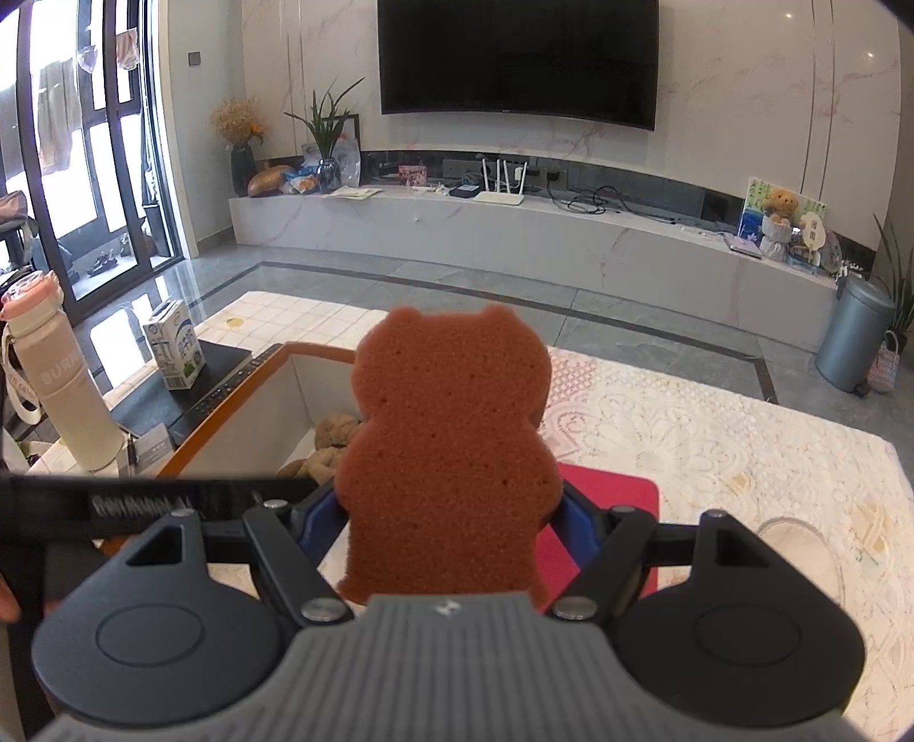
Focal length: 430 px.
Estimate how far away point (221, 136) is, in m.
1.846
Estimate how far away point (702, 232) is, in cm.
144.4
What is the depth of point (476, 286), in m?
1.681
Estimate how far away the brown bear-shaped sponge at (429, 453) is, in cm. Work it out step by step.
True span ≈ 5.8 cm
Edges: (346, 453), (552, 455)
Apparent span = √((552 − 346)² + (455 − 453)²) = 206 px
Depth = focal length × true span / apparent span = 430 × 5.8 / 206 = 12.1 cm
